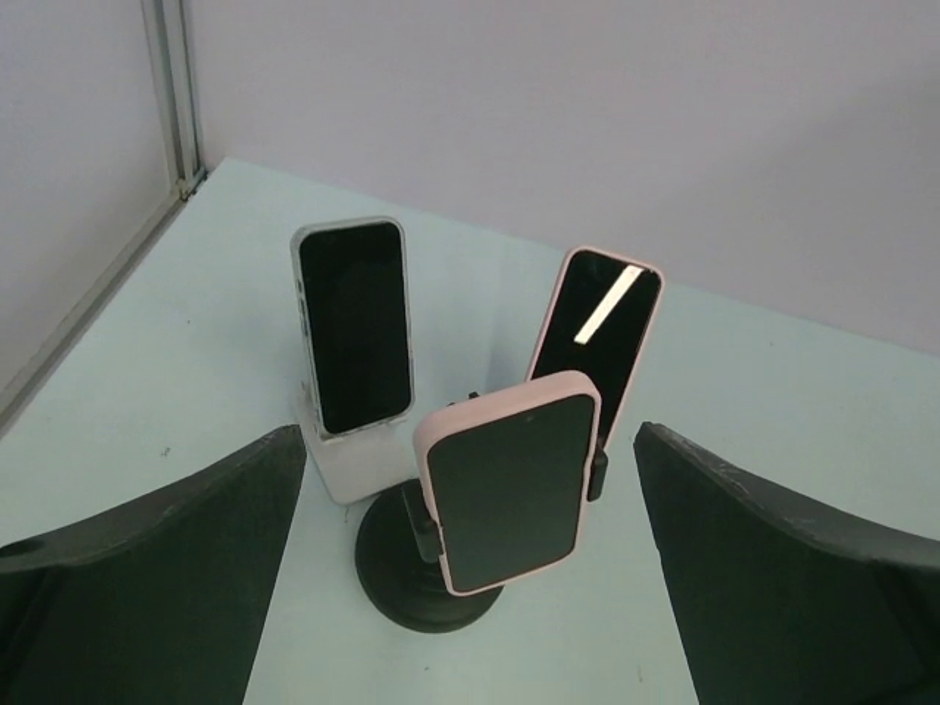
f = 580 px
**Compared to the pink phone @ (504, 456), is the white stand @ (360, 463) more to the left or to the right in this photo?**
left

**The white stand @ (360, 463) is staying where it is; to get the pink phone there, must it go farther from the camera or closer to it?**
farther

